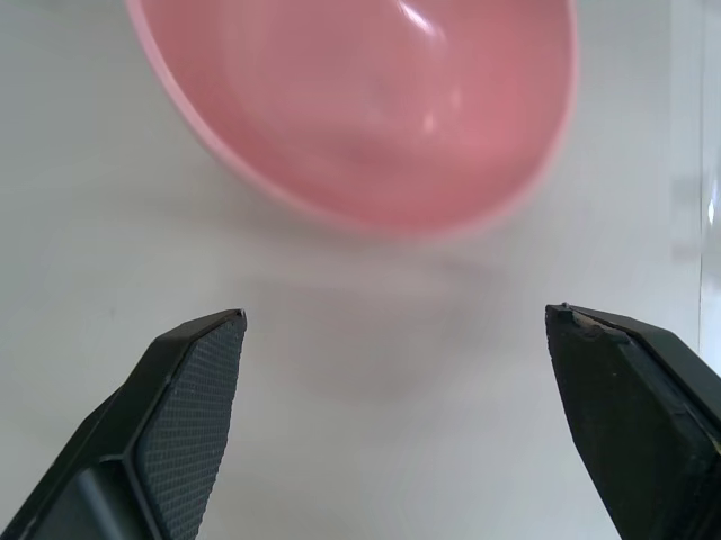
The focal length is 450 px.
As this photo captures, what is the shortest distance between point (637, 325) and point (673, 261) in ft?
0.722

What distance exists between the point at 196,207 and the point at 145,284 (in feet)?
0.092

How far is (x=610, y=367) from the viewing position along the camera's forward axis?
0.246 ft

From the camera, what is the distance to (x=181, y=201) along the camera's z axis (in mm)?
137

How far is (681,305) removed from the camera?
0.834ft

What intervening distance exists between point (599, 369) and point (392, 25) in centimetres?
15.6

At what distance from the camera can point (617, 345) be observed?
0.073m

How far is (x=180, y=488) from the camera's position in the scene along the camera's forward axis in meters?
0.067

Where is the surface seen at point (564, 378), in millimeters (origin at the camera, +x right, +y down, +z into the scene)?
(44, 23, 92)

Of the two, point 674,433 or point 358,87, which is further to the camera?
point 358,87

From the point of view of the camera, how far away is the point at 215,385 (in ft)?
0.273

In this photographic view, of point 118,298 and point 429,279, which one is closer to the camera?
point 118,298

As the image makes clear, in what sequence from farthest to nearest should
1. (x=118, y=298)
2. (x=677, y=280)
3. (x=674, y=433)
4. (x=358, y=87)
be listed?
(x=677, y=280) > (x=358, y=87) > (x=118, y=298) > (x=674, y=433)

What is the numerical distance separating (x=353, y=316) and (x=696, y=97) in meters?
0.266

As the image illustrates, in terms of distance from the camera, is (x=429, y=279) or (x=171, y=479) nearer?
(x=171, y=479)

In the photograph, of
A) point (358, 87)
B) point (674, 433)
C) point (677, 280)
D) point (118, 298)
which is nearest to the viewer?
point (674, 433)

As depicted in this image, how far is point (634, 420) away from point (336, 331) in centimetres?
10.3

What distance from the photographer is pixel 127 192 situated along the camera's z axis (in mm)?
132

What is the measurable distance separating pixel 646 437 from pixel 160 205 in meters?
0.132

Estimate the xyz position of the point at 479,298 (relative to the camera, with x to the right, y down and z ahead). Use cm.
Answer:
(5.0, 1.1, 18.1)

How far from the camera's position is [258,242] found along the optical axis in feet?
0.478

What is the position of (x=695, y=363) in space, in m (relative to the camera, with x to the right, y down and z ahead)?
(0.052, 0.014, 0.067)

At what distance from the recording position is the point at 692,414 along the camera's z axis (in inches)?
2.38
